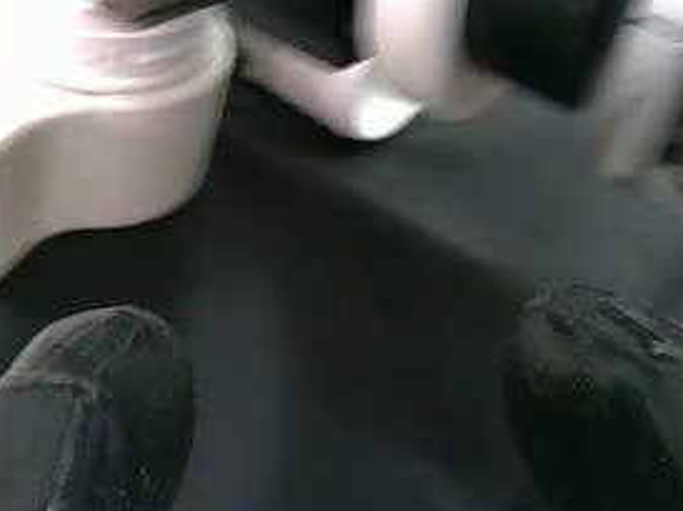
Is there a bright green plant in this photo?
No, there is no bright green plant in view.
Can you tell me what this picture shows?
A blurry close-up shows two dark, worn gripper fingertips over a dark surface, with pale, rounded plastic-looking parts along the top.
Could you figure out which of the point at (88, 93) and the surface at (253, 154) is farther away?
the surface at (253, 154)
Seen from the camera, which is farther off, the surface at (18, 464) or the surface at (629, 311)?
the surface at (629, 311)
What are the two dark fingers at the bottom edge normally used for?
Gripping and holding objects.
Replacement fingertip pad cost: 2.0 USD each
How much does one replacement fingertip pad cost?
One replacement fingertip pad costs 2.0 USD.
